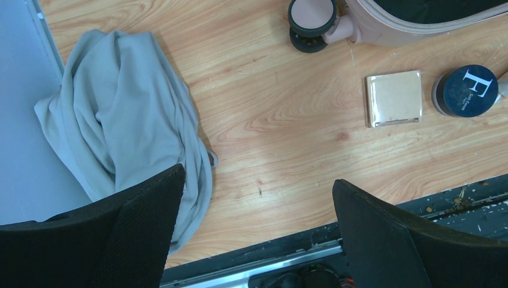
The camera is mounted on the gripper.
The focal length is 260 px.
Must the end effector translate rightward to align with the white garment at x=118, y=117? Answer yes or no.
No
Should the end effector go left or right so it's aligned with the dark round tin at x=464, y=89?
Right
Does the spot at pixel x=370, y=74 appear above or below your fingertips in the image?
Above
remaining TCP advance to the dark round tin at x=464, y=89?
~176mm
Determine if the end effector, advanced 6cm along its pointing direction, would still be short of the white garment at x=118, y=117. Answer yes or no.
Yes
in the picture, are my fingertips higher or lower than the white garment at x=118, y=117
Lower
